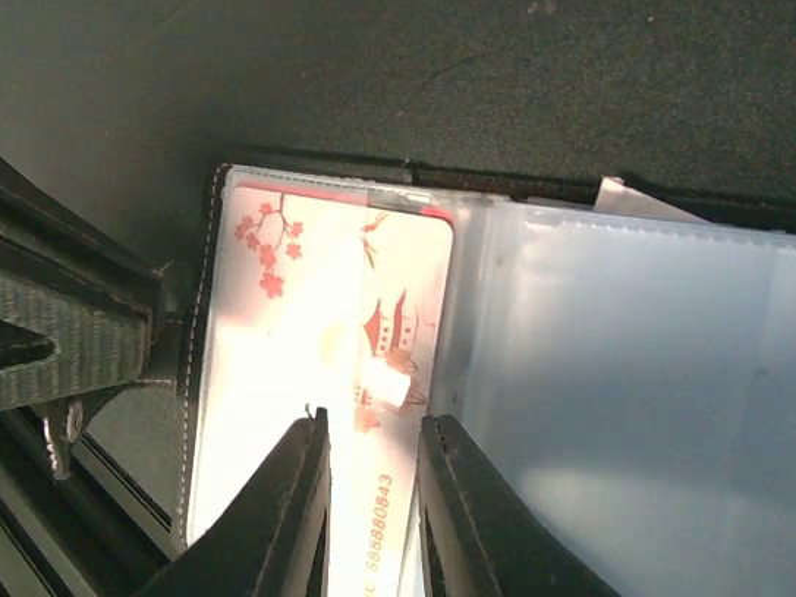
Tell me the along-axis distance from the gripper's tips to the white credit card at (326, 310). Use meters.

0.027m

How far must the arm move sideways so the gripper is aligned with the white credit card at (326, 310) in meters?

left: 0.010m

